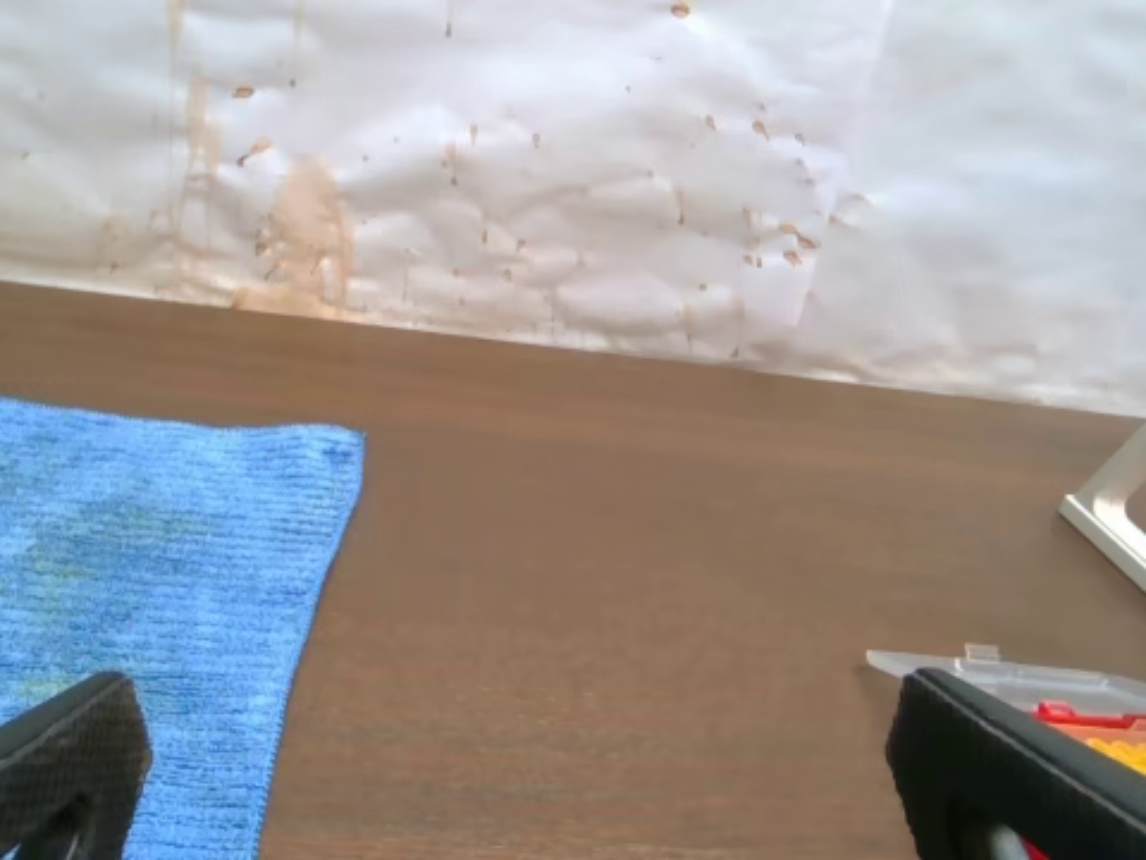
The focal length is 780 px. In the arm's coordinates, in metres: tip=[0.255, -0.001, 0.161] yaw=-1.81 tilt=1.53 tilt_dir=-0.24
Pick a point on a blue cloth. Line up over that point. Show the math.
Blue cloth: at (8, 545)
Going straight down, the gripper lands: below the picture
Offset right in the picture ≈ -0.209 m
Offset up in the picture ≈ 0.191 m
Picture right, in the arm's axes = (cos(yaw), sin(yaw)) = (cos(-1.81), sin(-1.81)) = (-0.237, -0.972)
Picture up, in the arm's axes = (-sin(yaw), cos(yaw)) = (0.972, -0.237)
Move = offset right × picture right + offset up × picture up = -0.209 × (-0.237, -0.972) + 0.191 × (0.972, -0.237) = (0.235, 0.158) m
Goal = tip + move = (0.255, -0.001) + (0.235, 0.158) = (0.490, 0.157) m
Length of the move = √(0.235² + 0.158²) = 0.283 m
Lined up before moving (within 0.02 m)? 0.283 ≥ 0.02, so no
